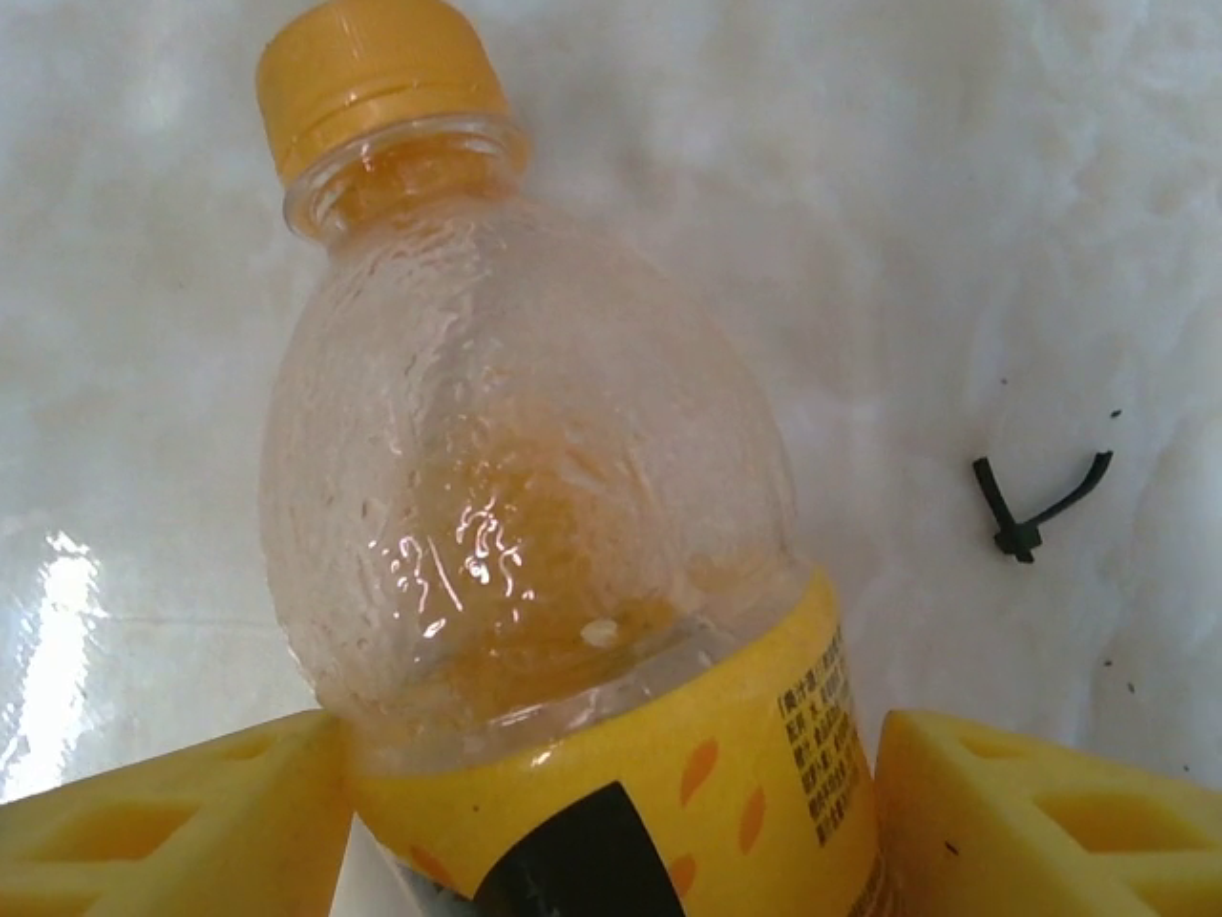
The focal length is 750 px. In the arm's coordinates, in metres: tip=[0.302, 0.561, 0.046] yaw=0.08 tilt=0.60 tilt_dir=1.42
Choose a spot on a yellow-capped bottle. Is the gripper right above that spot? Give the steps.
Yellow-capped bottle: pixel (535, 516)
Where the gripper would land: (616, 750)
Offset right in the picture ~ -0.012 m
Offset up in the picture ~ 0.028 m
Picture right, in the arm's axes = (cos(yaw), sin(yaw)) = (cos(0.08), sin(0.08)) = (0.997, 0.080)
Picture up, in the arm's axes = (-sin(yaw), cos(yaw)) = (-0.080, 0.997)
Move = offset right * picture right + offset up * picture up = -0.012 * (0.997, 0.080) + 0.028 * (-0.080, 0.997) = (-0.014, 0.027) m
Goal = tip + move = (0.302, 0.561) + (-0.014, 0.027) = (0.288, 0.588) m
Length of the move = sqrt((-0.014)**2 + 0.027**2) = 0.030 m
Lined up (within 0.02 m)? 0.030 >= 0.02, so no
